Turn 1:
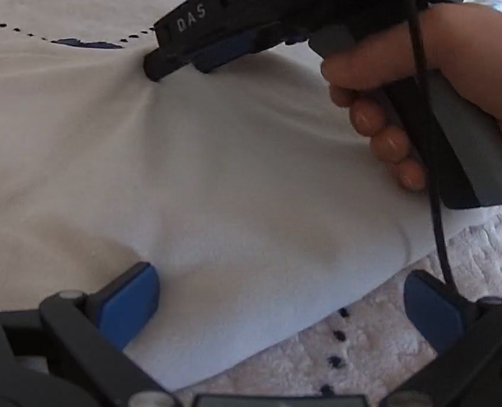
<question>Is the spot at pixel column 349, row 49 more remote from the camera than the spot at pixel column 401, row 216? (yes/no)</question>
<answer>No.</answer>
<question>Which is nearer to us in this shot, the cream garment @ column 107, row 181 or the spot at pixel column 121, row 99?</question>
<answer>cream garment @ column 107, row 181</answer>
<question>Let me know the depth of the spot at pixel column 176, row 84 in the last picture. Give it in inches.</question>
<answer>9.1</answer>
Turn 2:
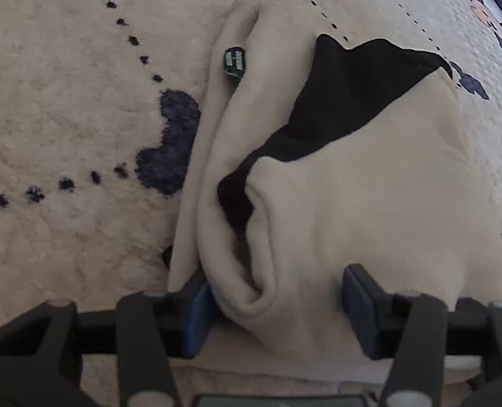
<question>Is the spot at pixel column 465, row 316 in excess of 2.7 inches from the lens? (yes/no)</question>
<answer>Yes.</answer>
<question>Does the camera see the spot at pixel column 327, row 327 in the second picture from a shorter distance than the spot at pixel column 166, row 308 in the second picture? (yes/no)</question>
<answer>No.</answer>
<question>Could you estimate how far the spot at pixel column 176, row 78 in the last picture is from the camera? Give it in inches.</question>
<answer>8.7</answer>
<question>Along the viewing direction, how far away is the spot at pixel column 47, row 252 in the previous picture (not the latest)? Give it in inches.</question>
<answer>5.6</answer>
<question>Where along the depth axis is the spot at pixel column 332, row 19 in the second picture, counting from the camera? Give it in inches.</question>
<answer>14.0</answer>
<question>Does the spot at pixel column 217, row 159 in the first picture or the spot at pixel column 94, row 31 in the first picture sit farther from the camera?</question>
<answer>spot at pixel column 94, row 31 in the first picture</answer>
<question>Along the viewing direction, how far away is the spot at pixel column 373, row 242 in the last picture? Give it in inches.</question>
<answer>6.7</answer>
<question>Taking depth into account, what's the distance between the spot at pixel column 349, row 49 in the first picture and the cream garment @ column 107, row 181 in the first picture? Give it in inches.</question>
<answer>4.8</answer>
